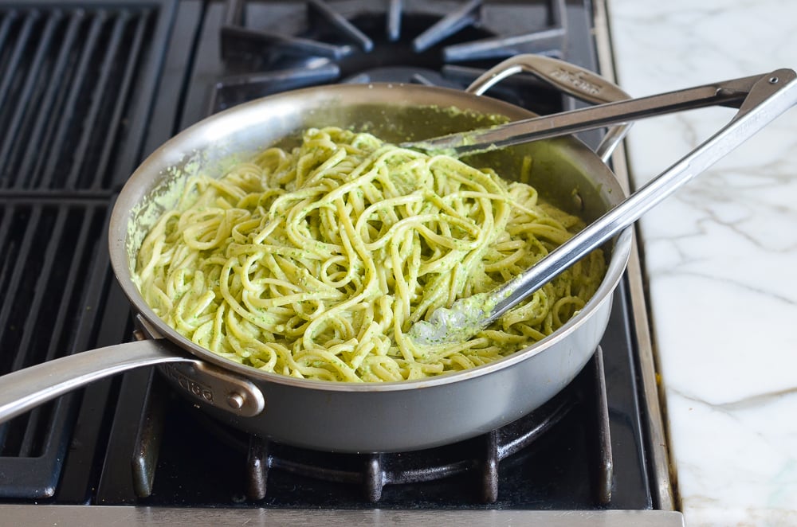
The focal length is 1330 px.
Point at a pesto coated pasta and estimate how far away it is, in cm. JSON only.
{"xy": [353, 261], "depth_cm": 76.6}
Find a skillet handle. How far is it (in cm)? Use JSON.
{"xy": [563, 83], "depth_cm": 82.1}
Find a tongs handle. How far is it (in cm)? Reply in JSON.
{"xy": [596, 118], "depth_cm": 77.7}
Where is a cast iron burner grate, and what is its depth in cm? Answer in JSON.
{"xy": [402, 463], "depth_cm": 71.6}
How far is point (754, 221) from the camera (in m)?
0.858
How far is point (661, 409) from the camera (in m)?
0.751
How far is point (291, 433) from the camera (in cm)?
67.9
